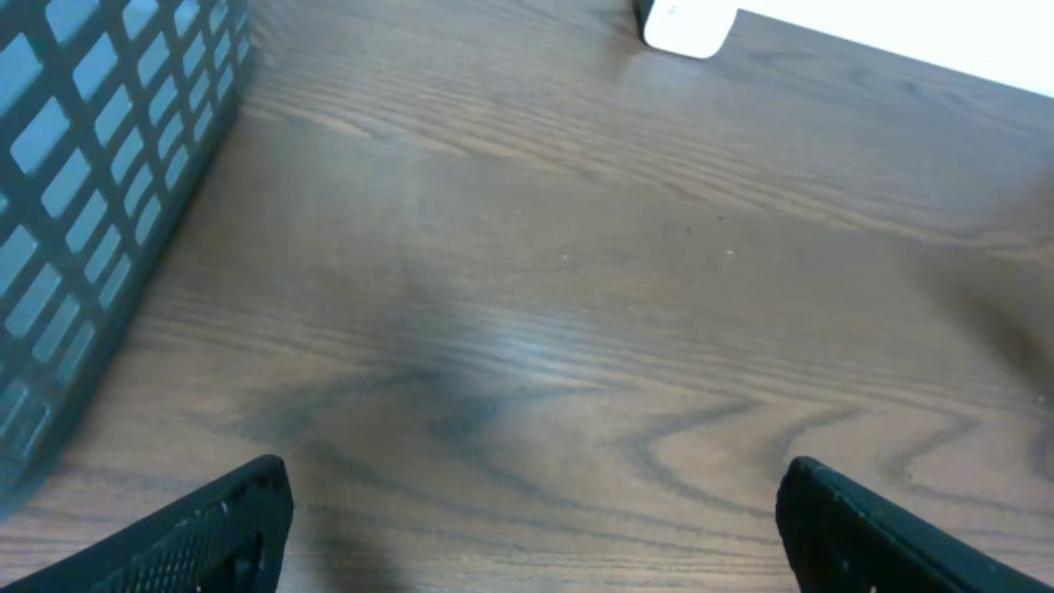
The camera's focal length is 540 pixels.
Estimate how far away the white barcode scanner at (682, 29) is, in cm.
54.6
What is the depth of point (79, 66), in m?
0.182
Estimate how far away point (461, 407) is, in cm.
30.9
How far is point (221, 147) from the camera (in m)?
0.354
